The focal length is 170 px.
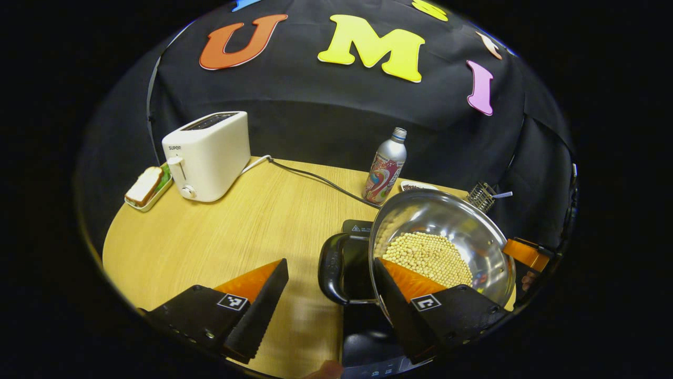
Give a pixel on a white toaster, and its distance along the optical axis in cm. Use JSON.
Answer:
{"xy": [210, 155], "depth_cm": 22.4}

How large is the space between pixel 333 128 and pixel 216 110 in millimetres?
408

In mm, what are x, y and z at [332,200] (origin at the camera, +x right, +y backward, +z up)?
(-7, -350, -19)

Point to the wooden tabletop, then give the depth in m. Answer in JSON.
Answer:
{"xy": [221, 237], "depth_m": 0.223}

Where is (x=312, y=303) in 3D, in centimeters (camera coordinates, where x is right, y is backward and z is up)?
(-2.9, -17.2, -16.3)

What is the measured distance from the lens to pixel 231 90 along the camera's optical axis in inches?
14.24

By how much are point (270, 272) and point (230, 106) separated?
555mm

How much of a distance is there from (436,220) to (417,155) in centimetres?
37.5

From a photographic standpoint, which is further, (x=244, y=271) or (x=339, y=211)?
(x=339, y=211)

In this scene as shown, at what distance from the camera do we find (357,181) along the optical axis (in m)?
0.419

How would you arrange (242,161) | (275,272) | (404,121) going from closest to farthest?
(275,272)
(242,161)
(404,121)

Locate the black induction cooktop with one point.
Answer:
[353,229]

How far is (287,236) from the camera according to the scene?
25.7 cm

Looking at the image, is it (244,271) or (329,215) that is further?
(329,215)

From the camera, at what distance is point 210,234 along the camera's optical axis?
0.219 meters

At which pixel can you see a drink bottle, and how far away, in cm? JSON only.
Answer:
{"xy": [387, 167], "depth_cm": 29.7}

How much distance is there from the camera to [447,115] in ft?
1.404

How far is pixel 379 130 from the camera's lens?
49.6 centimetres

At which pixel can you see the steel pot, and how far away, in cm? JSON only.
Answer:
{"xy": [462, 231], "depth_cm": 22.1}

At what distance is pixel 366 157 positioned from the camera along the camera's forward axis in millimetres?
559

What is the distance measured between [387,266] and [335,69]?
546 mm

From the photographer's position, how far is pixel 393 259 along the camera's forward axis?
187 mm
